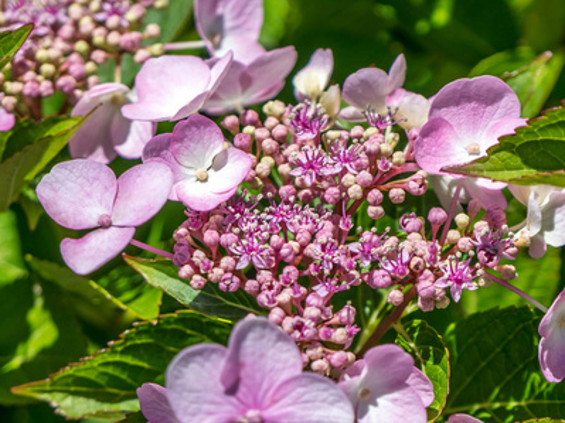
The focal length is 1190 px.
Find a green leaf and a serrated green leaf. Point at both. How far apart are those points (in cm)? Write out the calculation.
Green leaf: pixel (123, 365), depth ≈ 29.3 cm
Serrated green leaf: pixel (193, 296), depth ≈ 28.5 cm
Difference across the image ≈ 2.5 cm
Depth difference = 29.3 − 28.5 = 0.8 cm
Total distance = √(difference across the image² + depth difference²) = √(2.5² + 0.8²) = 2.6 cm
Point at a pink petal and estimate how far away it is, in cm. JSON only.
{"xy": [475, 105], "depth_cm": 28.8}
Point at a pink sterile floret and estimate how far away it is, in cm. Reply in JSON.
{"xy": [101, 207], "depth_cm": 28.1}
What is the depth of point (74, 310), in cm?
35.9
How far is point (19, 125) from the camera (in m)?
0.313
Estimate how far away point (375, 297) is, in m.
0.308
